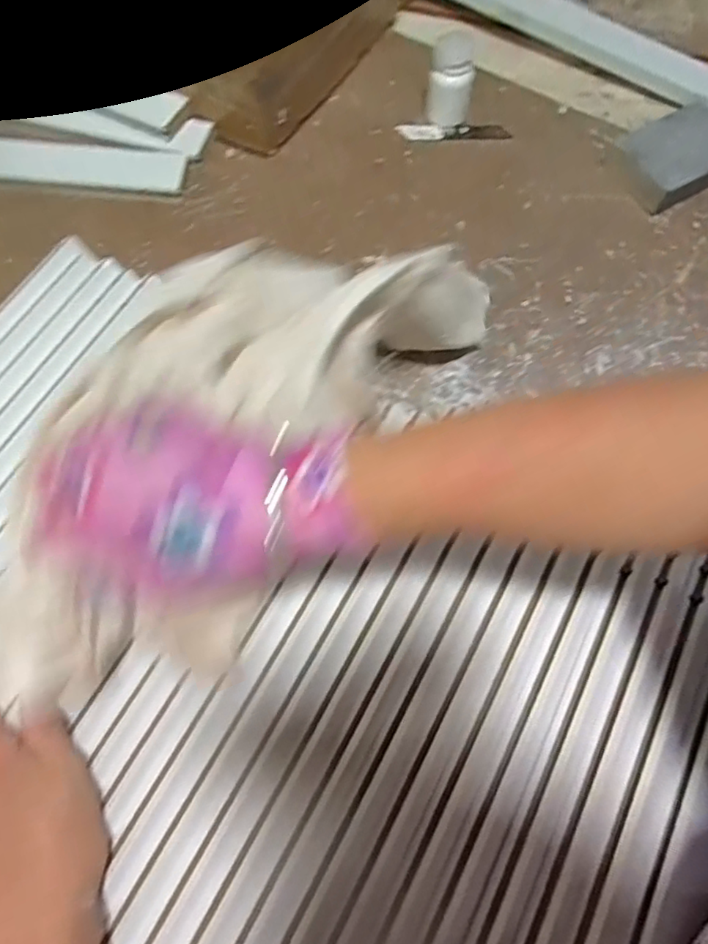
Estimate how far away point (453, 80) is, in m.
0.48
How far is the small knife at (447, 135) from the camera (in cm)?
52.5
